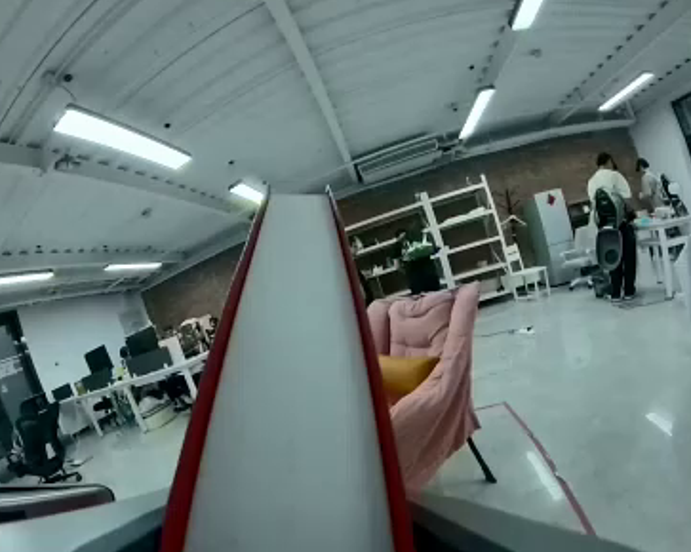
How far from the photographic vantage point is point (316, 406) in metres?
0.085

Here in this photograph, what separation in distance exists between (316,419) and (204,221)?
17.293 ft

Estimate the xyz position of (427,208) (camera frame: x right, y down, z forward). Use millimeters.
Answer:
(1226, -1031, 4428)

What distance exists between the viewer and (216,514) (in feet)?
0.173

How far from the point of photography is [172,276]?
559.0cm

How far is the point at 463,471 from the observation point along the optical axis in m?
1.108

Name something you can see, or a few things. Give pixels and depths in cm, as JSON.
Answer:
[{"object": "book", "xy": [286, 453], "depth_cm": 7.1}]

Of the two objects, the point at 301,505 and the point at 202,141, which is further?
the point at 202,141

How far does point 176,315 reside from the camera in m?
5.613

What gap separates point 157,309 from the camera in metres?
5.669

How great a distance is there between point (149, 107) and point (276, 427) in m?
2.736

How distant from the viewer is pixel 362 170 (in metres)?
4.523

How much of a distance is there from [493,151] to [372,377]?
223.93 inches

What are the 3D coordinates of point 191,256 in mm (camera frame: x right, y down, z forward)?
(-3119, -519, 5487)

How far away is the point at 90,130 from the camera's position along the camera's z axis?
1.380 meters

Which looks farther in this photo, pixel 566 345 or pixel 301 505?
pixel 566 345

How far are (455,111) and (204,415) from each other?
15.558 ft

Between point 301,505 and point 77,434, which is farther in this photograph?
point 77,434
